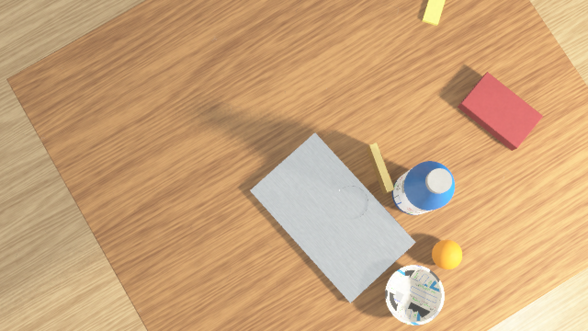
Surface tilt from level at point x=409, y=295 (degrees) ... 0
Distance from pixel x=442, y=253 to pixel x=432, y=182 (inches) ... 6.7
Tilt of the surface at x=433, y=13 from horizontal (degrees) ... 0
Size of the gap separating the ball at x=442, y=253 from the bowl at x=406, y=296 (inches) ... 0.6
